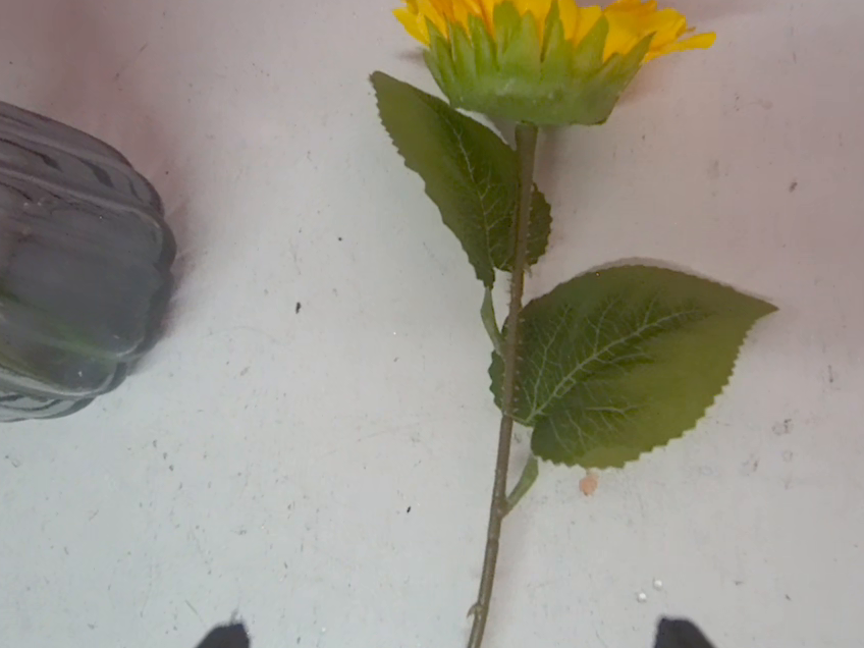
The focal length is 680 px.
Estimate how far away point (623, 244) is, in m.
0.242
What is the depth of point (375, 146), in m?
0.271
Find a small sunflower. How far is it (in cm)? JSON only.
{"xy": [527, 57], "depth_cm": 19.9}
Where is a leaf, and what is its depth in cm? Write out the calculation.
Location: (629, 341)
Edges: (520, 359), (730, 374)
Apparent size = √((730 − 520)² + (374 − 359)²) = 211 px
True size ≈ 6.6 cm
Distance = focal length × true size / apparent size = 680 × 6.6 / 211 = 21.3 cm
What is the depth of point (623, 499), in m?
0.225
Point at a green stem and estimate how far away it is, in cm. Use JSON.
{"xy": [527, 133], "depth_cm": 22.7}
